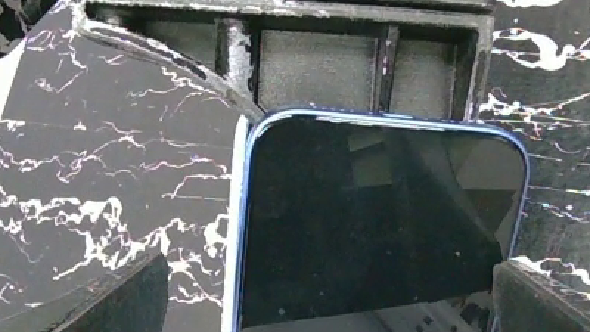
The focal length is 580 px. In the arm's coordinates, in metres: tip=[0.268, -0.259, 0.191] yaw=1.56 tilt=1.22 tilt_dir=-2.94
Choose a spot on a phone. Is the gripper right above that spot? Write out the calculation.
Phone: pixel (373, 220)
Going straight down, the gripper lands at: (328, 274)
Gap right in the picture ≈ 0.014 m
Gap up in the picture ≈ 0.011 m
Picture right, in the arm's axes = (cos(yaw), sin(yaw)) = (cos(1.56), sin(1.56)) = (0.011, 1.000)
Picture up, in the arm's axes = (-sin(yaw), cos(yaw)) = (-1.000, 0.011)
Move = gap right · picture right + gap up · picture up = 0.014 · (0.011, 1.000) + 0.011 · (-1.000, 0.011) = (-0.011, 0.014) m
New position = tip + move = (0.268, -0.259) + (-0.011, 0.014) = (0.257, -0.245) m
Distance to move = √((-0.011)² + 0.014²) = 0.018 m
Lined up (within 0.02 m)? 0.018 < 0.02, so yes
